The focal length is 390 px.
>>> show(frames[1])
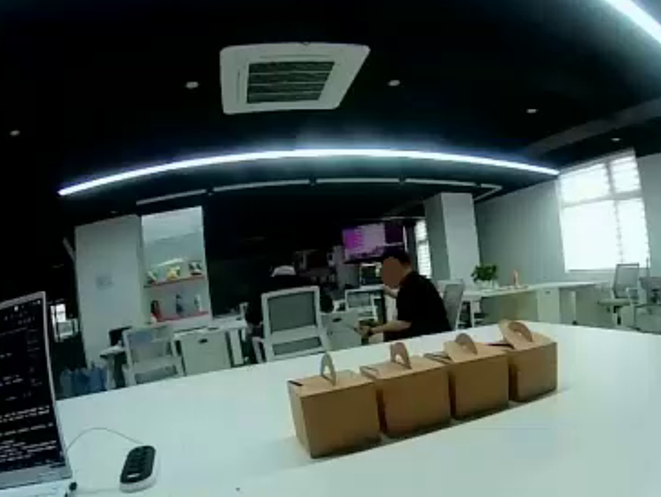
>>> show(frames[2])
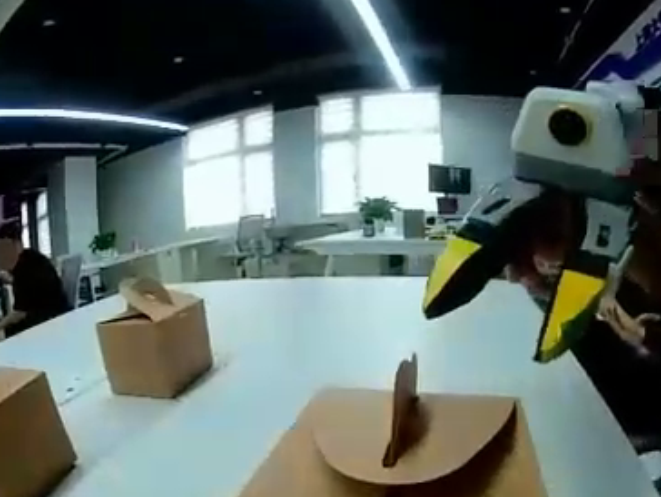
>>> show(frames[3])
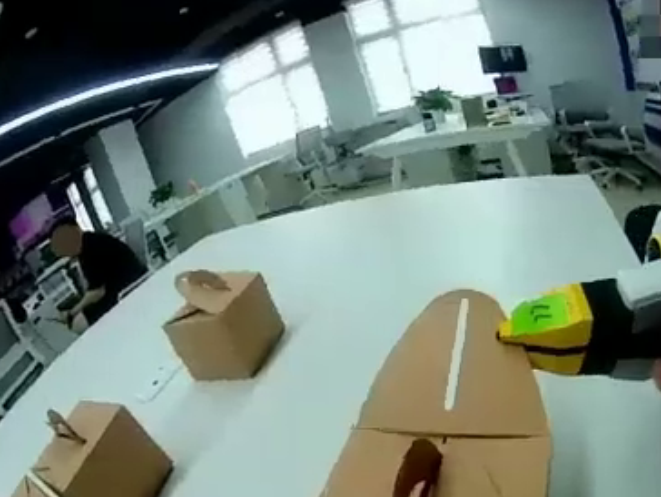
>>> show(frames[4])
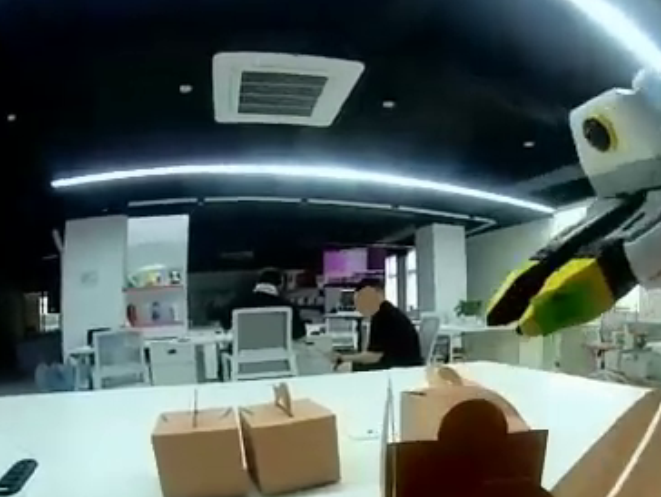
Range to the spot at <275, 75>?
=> It's 2.32 metres away.
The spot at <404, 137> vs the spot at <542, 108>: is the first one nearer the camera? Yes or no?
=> No
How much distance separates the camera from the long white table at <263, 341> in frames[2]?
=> Approximately 0.52 metres.
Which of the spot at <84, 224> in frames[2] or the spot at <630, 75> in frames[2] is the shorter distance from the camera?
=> Should be the spot at <630, 75> in frames[2].
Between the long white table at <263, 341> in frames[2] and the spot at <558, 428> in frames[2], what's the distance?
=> It comes to 0.39 metres.
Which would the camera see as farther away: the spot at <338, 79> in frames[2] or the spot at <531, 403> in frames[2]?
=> I think the spot at <338, 79> in frames[2].
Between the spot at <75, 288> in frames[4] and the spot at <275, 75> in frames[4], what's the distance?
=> Straight line: 4.08 metres.
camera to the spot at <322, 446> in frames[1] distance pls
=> Somewhere near 0.42 metres.
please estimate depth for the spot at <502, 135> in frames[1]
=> It's roughly 4.08 metres from the lens.
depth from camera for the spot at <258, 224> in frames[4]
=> Maybe 5.73 metres.
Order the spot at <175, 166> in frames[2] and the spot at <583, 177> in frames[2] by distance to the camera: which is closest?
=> Looks like the spot at <583, 177> in frames[2].
